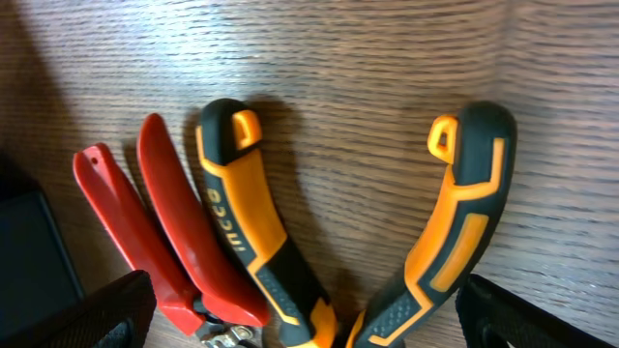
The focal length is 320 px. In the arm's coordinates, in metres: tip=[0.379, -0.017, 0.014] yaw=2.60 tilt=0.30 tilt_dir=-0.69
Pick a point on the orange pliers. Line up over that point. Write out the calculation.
Orange pliers: at (261, 241)
Where the gripper would land: (326, 241)
Gap right in the picture ≈ -0.016 m
Gap up in the picture ≈ 0.010 m
Picture right, in the arm's axes = (cos(yaw), sin(yaw)) = (cos(2.60), sin(2.60)) = (-0.857, 0.516)
Picture up, in the arm's axes = (-sin(yaw), cos(yaw)) = (-0.516, -0.857)
Move = gap right × picture right + gap up × picture up = -0.016 × (-0.857, 0.516) + 0.010 × (-0.516, -0.857) = (0.009, -0.017) m
Target = tip + move = (0.379, -0.017) + (0.009, -0.017) = (0.388, -0.034) m
Length of the move = √(0.009² + (-0.017)²) = 0.019 m
Lined up before moving (within 0.02 m)? 0.019 < 0.02, so yes
